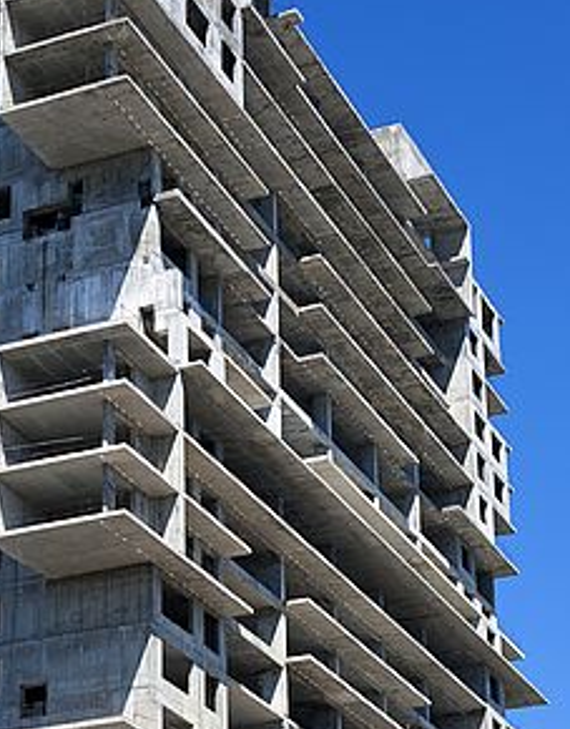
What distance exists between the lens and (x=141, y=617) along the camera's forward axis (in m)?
76.9

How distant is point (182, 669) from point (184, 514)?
5.82 m

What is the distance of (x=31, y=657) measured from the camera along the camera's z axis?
78.7 metres

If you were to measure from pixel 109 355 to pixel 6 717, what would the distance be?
13989mm

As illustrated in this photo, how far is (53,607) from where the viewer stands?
79118 millimetres

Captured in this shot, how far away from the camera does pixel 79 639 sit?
255ft

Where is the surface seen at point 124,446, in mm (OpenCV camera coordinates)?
(-5648, 2861, 74899)

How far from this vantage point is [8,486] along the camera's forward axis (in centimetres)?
7783

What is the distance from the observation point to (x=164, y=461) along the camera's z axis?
261ft

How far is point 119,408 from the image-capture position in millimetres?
77735

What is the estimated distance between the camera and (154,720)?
2957 inches

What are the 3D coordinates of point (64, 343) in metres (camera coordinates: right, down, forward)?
(-8.18, -0.79, 79.02)

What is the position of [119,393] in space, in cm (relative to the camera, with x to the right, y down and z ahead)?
(-592, 103, 7628)

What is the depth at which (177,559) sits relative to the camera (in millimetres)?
77166
